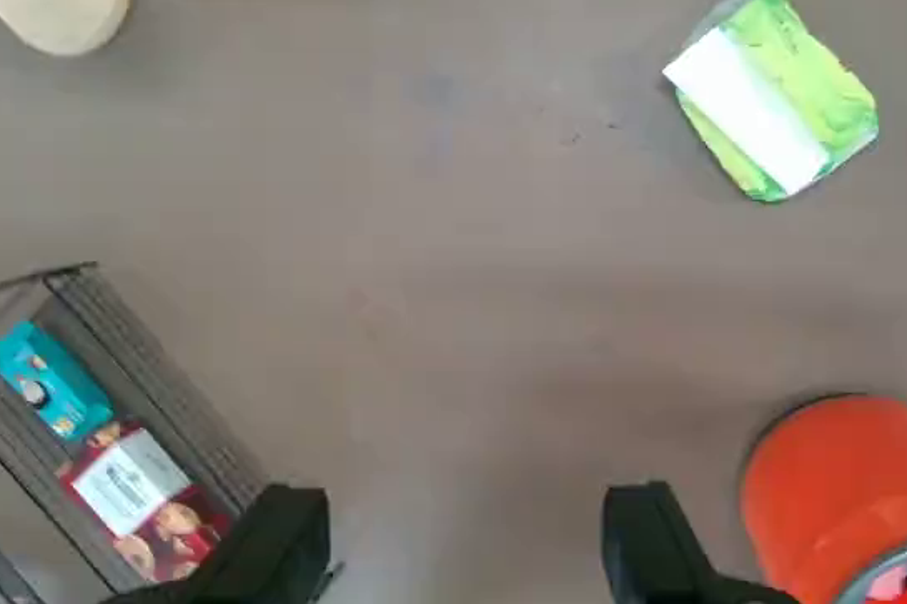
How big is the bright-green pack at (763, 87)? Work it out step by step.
Real span ~ 14.5 cm
Opposite edges: (709, 15), (828, 173)
Span in pixels = sqrt((828 - 709)**2 + (173 - 15)**2) = 198 px
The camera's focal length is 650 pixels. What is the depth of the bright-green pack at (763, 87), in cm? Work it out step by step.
Distance from the camera = focal length * real span / span in pixels = 650 * 14.5 / 198 = 47.6 cm
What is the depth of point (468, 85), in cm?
54.6
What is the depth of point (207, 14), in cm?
57.2
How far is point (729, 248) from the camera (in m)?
0.536
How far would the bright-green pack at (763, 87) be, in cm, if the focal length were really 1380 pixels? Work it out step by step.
Distance from the camera = focal length * real span / span in pixels = 1380 * 14.5 / 198 = 101.1 cm
